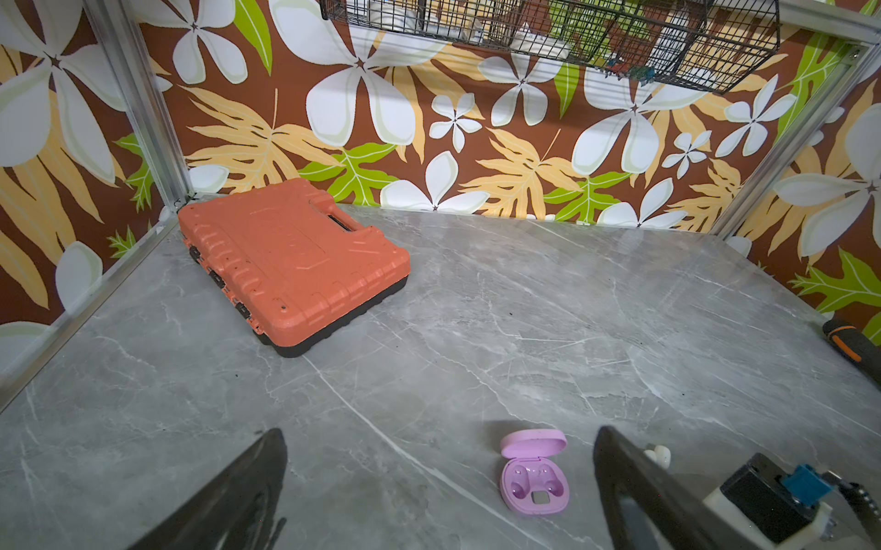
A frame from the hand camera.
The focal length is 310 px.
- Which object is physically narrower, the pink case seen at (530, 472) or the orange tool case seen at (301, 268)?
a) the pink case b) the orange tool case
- a) the pink case
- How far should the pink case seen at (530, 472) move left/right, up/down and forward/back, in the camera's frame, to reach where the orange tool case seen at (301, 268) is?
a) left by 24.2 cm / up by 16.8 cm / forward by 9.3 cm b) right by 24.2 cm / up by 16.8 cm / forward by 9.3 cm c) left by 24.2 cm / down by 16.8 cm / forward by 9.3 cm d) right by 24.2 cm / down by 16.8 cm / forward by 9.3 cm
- a) left by 24.2 cm / up by 16.8 cm / forward by 9.3 cm
